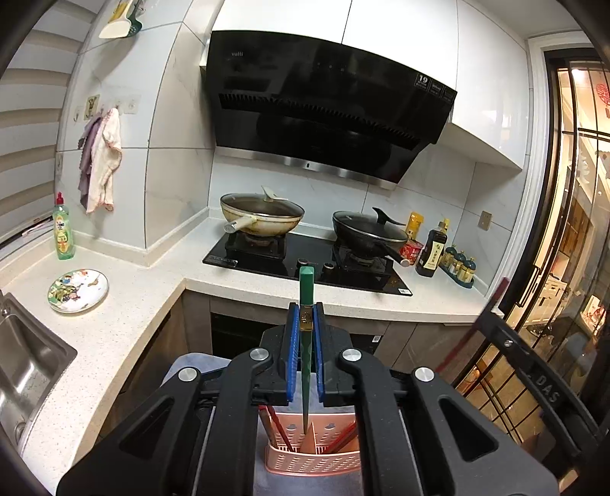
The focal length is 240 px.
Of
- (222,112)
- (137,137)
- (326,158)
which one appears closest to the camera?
(137,137)

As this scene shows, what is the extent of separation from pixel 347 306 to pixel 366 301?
0.084m

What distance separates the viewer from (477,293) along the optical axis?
95.2 centimetres

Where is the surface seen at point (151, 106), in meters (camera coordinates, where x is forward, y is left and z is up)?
(0.446, 0.417, 0.381)

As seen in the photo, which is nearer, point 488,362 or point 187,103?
point 187,103

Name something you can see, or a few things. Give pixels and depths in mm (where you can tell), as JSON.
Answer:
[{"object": "speckled matt stone counter", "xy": [160, 282], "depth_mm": 563}, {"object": "smooth green chopstick", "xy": [306, 305]}, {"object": "perforated pink plastic basket", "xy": [313, 458]}]

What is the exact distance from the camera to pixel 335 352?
3.16 inches

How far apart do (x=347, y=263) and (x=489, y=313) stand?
2.606 feet

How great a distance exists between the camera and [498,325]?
12.6 centimetres

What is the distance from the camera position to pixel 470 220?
44.50 inches

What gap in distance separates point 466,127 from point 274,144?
81.3 cm

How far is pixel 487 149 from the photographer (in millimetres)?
736

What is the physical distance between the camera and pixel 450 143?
0.952 meters

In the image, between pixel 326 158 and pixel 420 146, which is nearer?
pixel 420 146

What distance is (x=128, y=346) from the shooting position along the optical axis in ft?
1.121

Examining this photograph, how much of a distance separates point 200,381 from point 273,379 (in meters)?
0.024

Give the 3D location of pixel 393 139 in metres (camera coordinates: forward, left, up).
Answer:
(0.861, -0.368, 0.455)

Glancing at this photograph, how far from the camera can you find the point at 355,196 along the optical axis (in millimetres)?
1155
